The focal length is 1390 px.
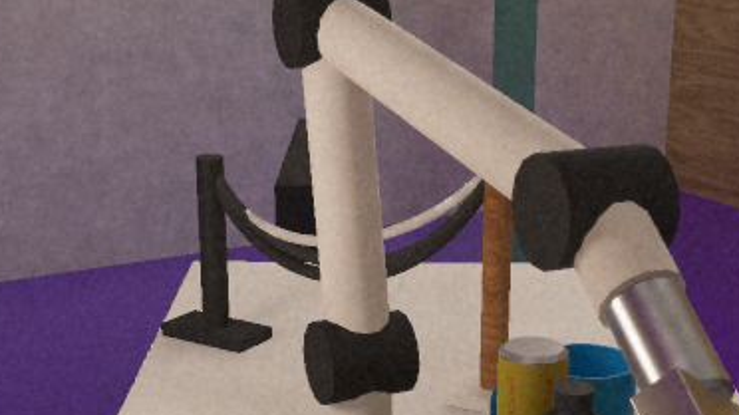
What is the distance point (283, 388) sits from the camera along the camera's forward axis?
1.319 meters

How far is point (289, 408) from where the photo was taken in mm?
1271

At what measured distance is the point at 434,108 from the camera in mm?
885

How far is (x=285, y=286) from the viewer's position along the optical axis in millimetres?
1629

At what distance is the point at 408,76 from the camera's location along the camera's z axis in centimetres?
91.9

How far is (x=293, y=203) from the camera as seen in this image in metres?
2.332

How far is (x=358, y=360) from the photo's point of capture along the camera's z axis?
1.046 metres

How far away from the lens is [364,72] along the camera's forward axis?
0.968 metres
